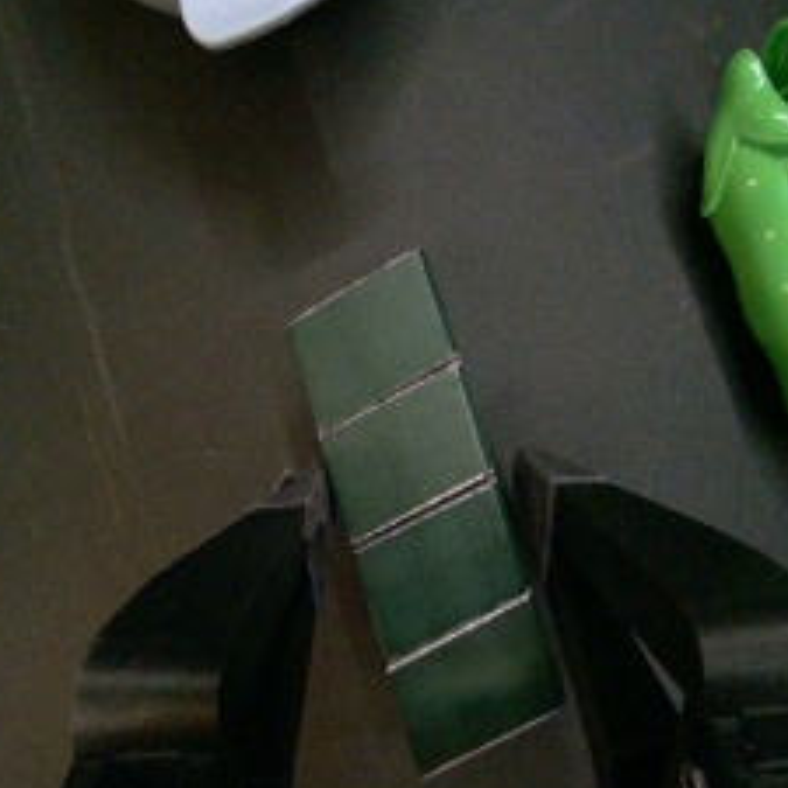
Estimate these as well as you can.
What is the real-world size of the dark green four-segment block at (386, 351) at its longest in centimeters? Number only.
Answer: 3.4
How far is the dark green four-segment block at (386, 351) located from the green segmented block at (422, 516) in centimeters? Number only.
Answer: 2.9
